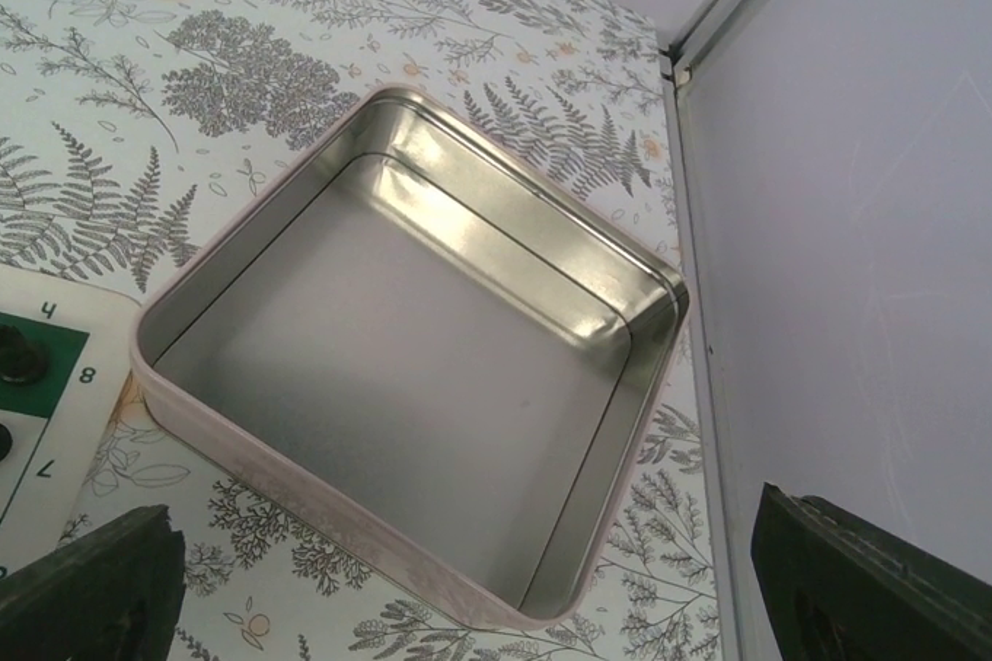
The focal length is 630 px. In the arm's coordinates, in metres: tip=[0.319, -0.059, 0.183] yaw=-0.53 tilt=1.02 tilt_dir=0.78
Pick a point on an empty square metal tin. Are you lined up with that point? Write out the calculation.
Empty square metal tin: at (417, 339)
Where the gripper would land, going straight down: (316, 619)
Error right in the picture ≈ 0.032 m
Error up in the picture ≈ 0.123 m
Picture right, in the arm's axes = (cos(yaw), sin(yaw)) = (cos(-0.53), sin(-0.53)) = (0.863, -0.506)
Picture up, in the arm's axes = (-sin(yaw), cos(yaw)) = (0.506, 0.863)
Move = error right · picture right + error up · picture up = 0.032 · (0.863, -0.506) + 0.123 · (0.506, 0.863) = (0.090, 0.090) m
New position = tip + move = (0.319, -0.059) + (0.090, 0.090) = (0.409, 0.031) m
Length of the move = √(0.090² + 0.090²) = 0.127 m
Lined up (within 0.02 m)? 0.127 ≥ 0.02, so no
